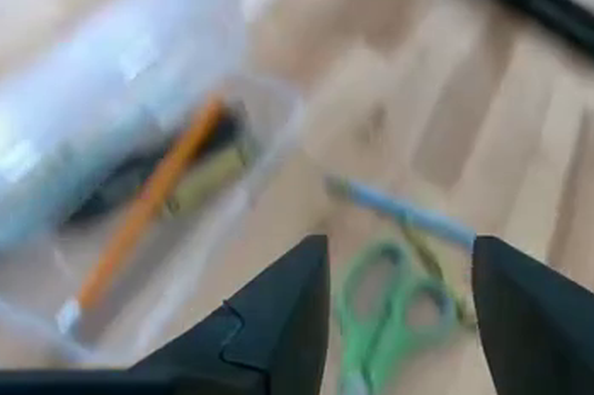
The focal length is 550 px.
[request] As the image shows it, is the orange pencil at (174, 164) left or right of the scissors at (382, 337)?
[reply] Left
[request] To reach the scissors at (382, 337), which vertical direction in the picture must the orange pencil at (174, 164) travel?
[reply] Down
